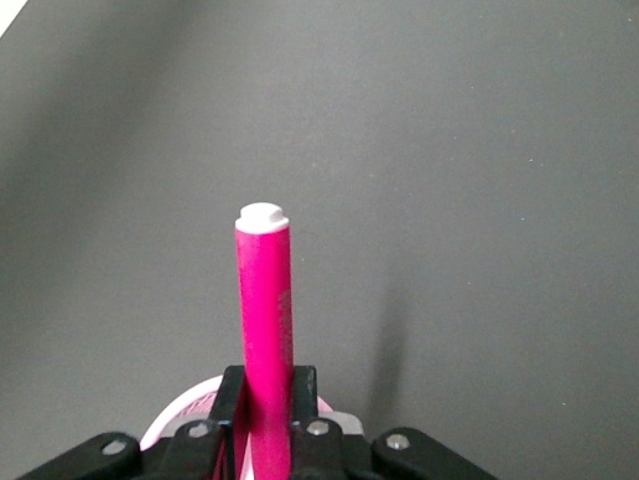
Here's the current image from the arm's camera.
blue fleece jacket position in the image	not in the image
